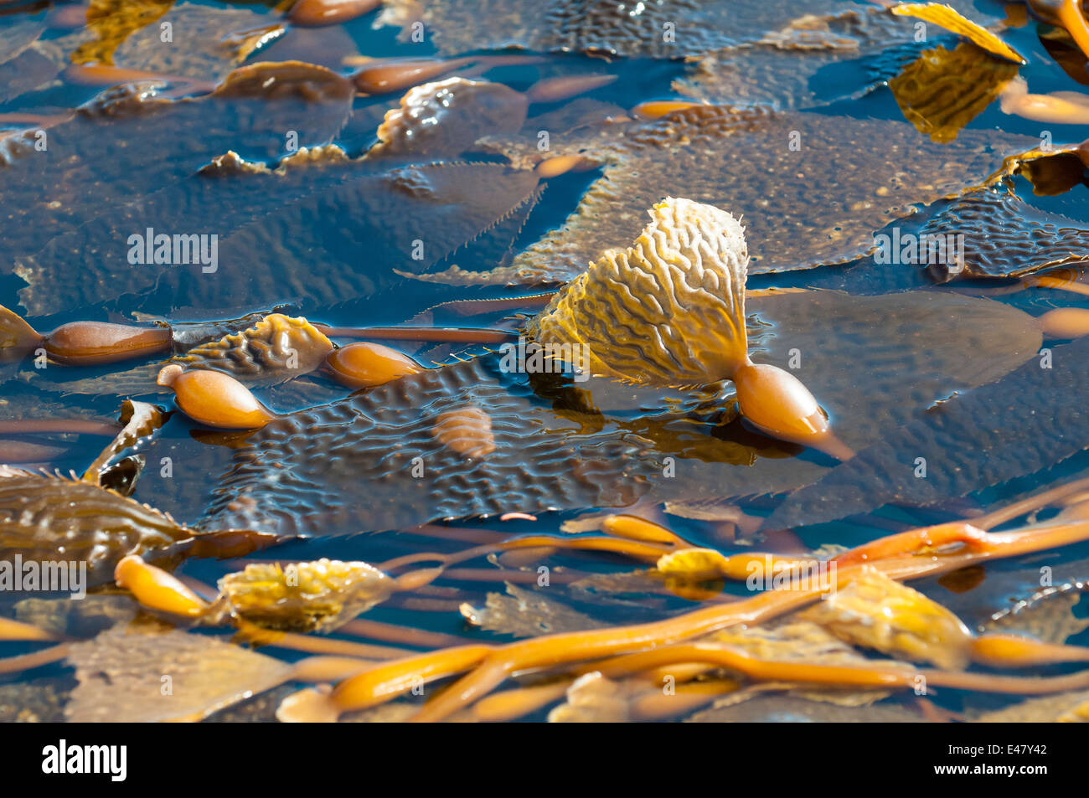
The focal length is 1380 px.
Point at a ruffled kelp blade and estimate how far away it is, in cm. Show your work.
Position in the image: (759, 184)
Edge pixels: (489, 145), (1034, 145)
Size in the image = 1034 - 489 = 545 px
Real size ≈ 31.1 cm
Depth = focal length × real size / size in the image = 1380 × 31.1 / 545 = 78.7 cm
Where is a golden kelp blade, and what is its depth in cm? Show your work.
Position in the image: (156, 657)
Edge pixels: (79, 679), (291, 668)
Size in the image = √((291 - 79)² + (679 - 668)²) = 212 px
Real size ≈ 8.4 cm
Depth = focal length × real size / size in the image = 1380 × 8.4 / 212 = 54.7 cm
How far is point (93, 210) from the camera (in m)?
0.783
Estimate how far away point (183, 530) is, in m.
0.597
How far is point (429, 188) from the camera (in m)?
0.796
